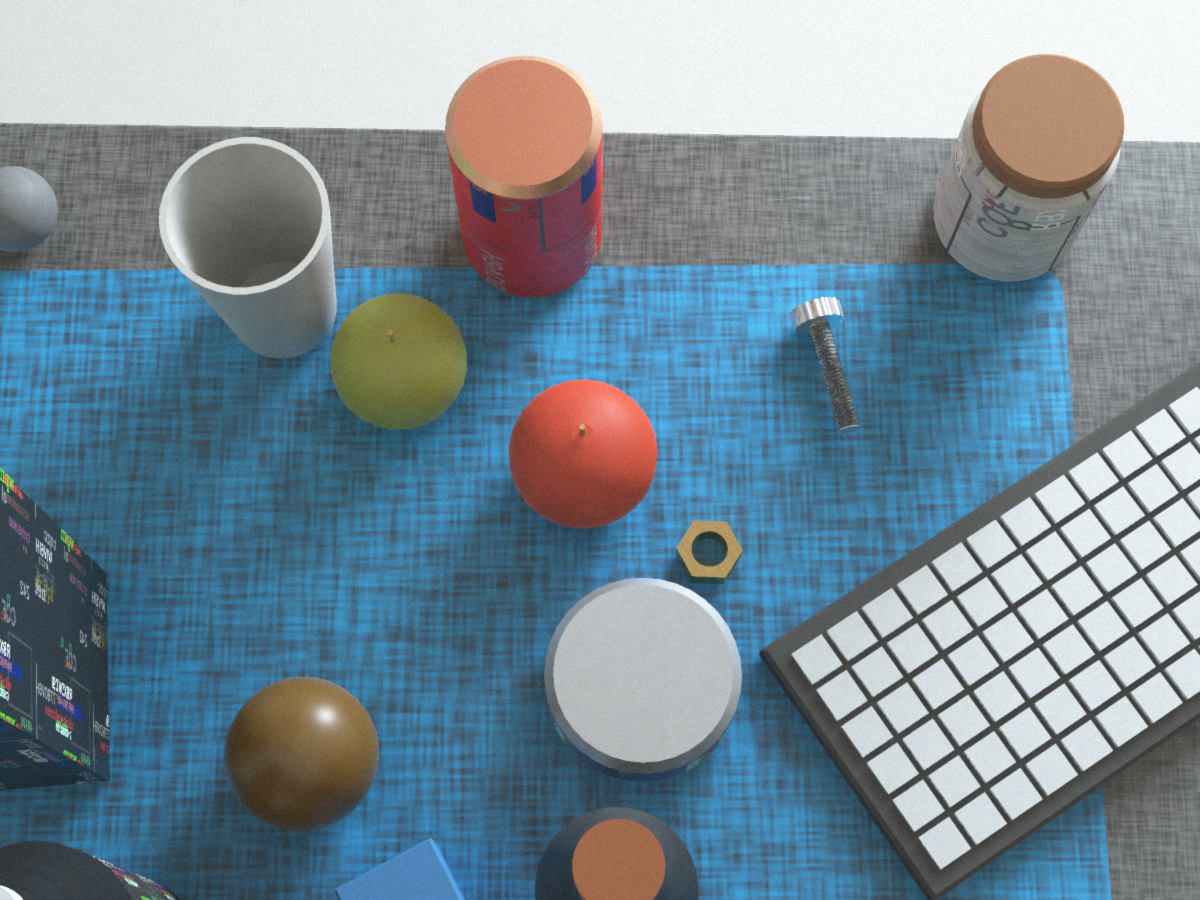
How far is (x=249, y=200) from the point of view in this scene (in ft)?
2.969

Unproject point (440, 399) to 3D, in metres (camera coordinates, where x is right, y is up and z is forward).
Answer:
(-0.071, 0.022, 0.905)

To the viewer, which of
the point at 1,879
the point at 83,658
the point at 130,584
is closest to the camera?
the point at 1,879

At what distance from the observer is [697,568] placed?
2.976ft

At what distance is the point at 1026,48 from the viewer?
2022 mm

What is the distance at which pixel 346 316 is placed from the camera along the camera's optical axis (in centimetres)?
95.6

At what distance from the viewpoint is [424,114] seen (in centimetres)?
200.2

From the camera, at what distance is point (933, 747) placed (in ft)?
2.889

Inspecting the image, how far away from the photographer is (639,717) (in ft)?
2.843

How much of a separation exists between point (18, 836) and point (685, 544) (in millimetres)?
318

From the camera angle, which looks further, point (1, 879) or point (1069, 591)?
point (1069, 591)

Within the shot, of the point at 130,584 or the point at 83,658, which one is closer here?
the point at 83,658

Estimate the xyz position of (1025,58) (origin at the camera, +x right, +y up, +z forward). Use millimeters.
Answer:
(183, 168, 876)

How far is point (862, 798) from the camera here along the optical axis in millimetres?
880

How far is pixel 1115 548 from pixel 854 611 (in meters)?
0.120

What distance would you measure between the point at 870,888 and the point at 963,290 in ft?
0.924

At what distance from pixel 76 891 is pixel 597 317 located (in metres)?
0.372
